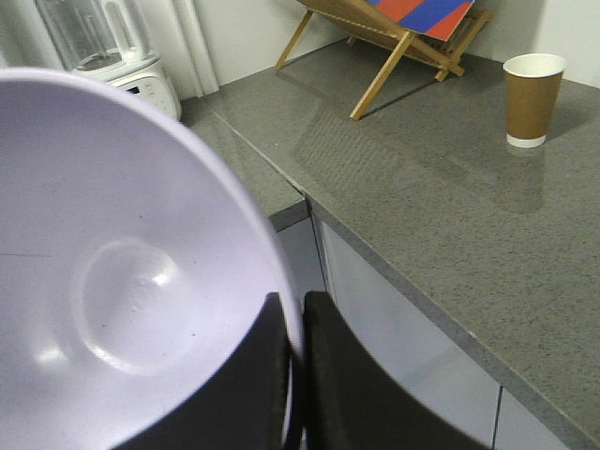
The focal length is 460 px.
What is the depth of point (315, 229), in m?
0.834
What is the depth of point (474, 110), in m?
0.902
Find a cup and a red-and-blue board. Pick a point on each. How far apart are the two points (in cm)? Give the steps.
Cup: at (534, 74), depth ≈ 75.4 cm
Red-and-blue board: at (436, 19), depth ≈ 85.1 cm
Gap across the image ≈ 18.7 cm
Depth gap = 85.1 − 75.4 = 9.7 cm
Distance = √(gap across the image² + depth gap²) = √(18.7² + 9.7²) = 21.1 cm
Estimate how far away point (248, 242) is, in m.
0.135
